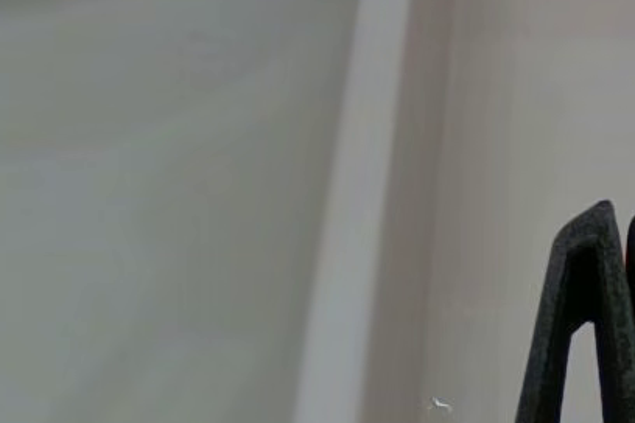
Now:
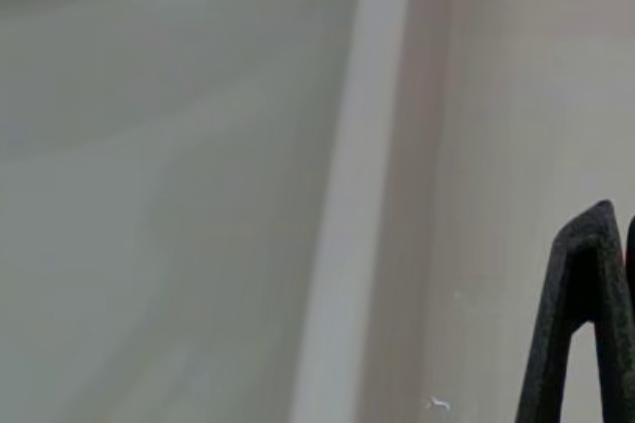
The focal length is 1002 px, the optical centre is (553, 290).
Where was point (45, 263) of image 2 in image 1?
[45, 264]
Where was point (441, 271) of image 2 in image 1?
[442, 272]
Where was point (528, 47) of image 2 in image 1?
[529, 48]
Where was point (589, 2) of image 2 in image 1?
[590, 3]
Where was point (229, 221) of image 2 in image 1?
[230, 222]
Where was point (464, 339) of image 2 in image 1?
[466, 341]
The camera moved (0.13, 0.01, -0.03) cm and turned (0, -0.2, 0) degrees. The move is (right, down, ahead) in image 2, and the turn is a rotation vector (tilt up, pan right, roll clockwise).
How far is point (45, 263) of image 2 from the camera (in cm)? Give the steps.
Match in image 1: (45, 264)
Lens distortion: small
Corrected for the turn = (45, 264) rotated by (0, 0.2, 0) degrees = (49, 264)
Shift in x = 49 - 45 = 4 px, too small to triangulate
Depth by eye ≈ 35.8 cm
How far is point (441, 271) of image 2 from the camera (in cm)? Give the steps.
Match in image 1: (442, 272)
Lens distortion: small
Corrected for the turn = (442, 272) rotated by (0, 0.2, 0) degrees = (446, 272)
Shift in x = 446 - 441 = 5 px, too small to triangulate
Depth by eye ≈ 30.3 cm
